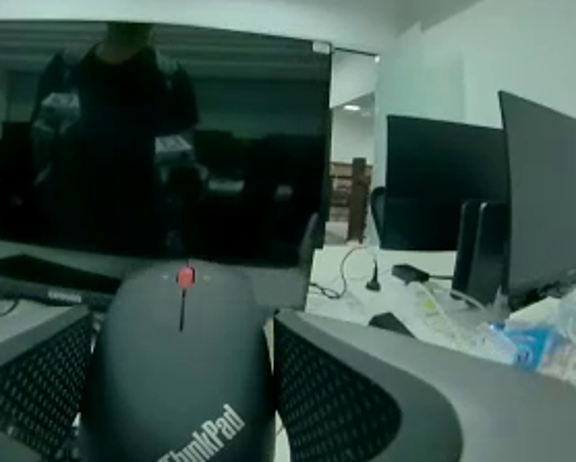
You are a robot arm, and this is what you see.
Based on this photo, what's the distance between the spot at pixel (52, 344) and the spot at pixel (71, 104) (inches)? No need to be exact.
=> Roughly 13 in.
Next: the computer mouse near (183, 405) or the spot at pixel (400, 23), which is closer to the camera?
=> The computer mouse near (183, 405).
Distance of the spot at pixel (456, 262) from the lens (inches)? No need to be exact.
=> Roughly 30 in.
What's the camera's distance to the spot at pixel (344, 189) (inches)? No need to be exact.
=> Roughly 135 in.
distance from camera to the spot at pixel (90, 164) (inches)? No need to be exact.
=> Roughly 12 in.
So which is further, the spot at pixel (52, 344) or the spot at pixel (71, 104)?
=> The spot at pixel (71, 104).
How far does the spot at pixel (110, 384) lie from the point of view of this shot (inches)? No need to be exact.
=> Roughly 3 in.
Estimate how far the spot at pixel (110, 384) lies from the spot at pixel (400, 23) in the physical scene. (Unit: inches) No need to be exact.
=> Roughly 157 in.
